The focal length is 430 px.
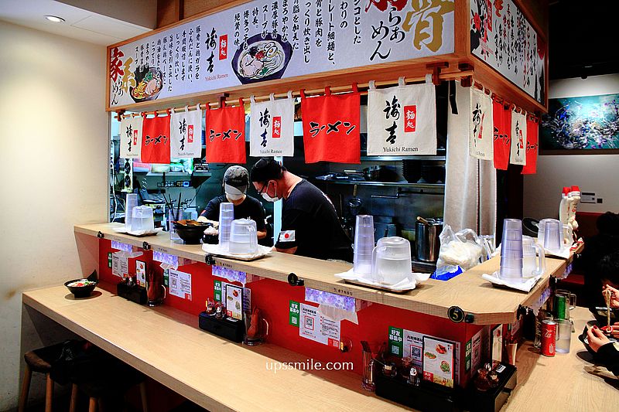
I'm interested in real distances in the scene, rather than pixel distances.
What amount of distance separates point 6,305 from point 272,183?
2.45m

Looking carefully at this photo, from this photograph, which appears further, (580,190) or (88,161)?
(580,190)

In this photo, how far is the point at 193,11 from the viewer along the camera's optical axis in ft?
11.3

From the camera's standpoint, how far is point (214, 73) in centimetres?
320

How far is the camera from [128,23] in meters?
3.50

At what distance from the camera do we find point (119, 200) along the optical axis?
4.39 meters

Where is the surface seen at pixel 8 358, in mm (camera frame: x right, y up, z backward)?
(-2505, -1270, -3549)

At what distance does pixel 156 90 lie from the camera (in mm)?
3686

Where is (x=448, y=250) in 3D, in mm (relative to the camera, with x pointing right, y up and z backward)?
(852, -271, -2613)

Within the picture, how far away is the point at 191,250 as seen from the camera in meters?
2.82

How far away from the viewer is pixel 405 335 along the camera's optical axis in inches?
80.5

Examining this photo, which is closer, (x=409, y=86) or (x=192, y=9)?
(x=409, y=86)

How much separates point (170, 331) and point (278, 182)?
1.63m

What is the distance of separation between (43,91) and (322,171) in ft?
11.4

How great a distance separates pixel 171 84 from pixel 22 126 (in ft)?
4.27

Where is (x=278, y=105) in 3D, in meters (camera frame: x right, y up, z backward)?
(-0.21, 0.69, -2.94)

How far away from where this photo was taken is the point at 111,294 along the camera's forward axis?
3699 mm

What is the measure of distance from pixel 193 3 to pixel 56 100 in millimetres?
1524

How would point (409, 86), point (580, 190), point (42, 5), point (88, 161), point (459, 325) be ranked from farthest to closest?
point (580, 190)
point (88, 161)
point (42, 5)
point (409, 86)
point (459, 325)

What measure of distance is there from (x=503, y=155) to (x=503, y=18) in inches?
38.3

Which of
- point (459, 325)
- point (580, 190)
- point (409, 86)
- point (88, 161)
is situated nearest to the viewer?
point (459, 325)

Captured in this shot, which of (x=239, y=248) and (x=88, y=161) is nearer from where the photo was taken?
(x=239, y=248)

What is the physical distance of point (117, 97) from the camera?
405cm
